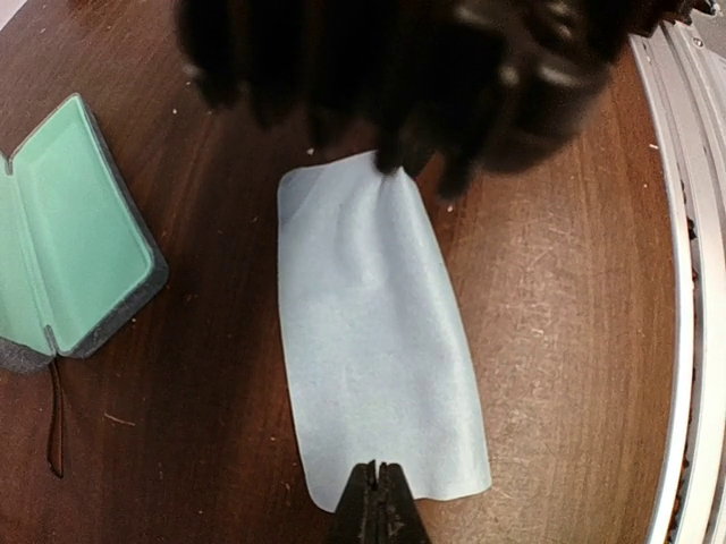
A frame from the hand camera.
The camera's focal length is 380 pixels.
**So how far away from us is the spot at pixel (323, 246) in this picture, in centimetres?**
15.3 centimetres

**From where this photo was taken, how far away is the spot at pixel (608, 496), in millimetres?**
123 millimetres

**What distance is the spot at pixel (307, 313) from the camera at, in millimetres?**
147 millimetres

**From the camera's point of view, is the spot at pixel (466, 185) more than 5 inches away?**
yes

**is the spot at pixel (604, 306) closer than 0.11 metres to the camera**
no

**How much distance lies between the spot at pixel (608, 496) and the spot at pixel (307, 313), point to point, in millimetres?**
149 millimetres

